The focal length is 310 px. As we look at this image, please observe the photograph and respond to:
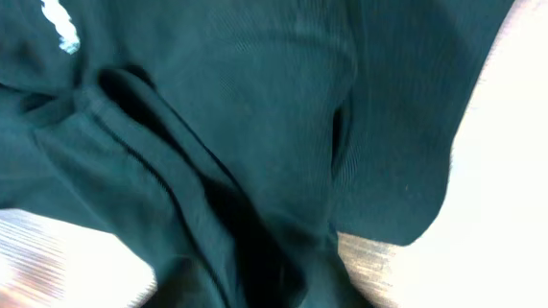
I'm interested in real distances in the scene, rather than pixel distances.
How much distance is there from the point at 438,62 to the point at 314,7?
5.7 centimetres

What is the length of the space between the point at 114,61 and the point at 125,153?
0.057m

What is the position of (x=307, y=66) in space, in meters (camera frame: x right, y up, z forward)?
(0.015, 0.040, 0.142)

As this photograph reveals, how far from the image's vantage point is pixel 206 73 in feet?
0.528

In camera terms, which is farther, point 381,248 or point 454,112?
point 381,248

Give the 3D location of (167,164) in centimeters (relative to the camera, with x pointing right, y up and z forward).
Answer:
(-6.7, -0.7, 19.2)

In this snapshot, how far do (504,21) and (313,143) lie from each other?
0.293ft

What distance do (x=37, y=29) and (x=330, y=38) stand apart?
180mm

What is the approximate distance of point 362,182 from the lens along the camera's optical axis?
15.8cm

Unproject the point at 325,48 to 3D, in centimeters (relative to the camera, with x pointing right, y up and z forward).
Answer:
(2.3, 4.7, 13.8)

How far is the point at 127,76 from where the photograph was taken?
17.9cm

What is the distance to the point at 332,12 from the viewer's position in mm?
132

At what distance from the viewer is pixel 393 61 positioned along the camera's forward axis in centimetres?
13.5

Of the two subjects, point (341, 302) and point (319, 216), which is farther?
point (319, 216)

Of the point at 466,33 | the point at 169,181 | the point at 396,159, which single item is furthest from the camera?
the point at 169,181

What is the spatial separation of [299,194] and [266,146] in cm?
3.1

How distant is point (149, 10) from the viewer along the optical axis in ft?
0.523

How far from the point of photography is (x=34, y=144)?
0.215 metres

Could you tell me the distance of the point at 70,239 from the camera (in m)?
0.263

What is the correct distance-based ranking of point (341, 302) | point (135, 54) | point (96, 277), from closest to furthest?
point (341, 302) < point (135, 54) < point (96, 277)

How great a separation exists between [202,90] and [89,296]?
0.844 ft

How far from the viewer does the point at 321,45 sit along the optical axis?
0.137 meters
